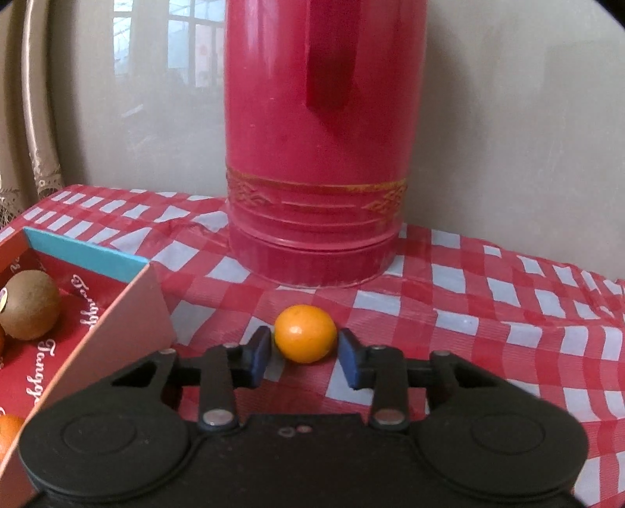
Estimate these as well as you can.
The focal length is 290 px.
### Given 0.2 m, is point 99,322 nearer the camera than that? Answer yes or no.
Yes

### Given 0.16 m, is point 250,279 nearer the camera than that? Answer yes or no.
No

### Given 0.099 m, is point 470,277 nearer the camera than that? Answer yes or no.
No

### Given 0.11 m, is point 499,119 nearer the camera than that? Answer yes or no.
No

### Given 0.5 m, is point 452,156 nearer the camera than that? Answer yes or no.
Yes

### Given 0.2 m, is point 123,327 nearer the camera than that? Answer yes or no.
Yes

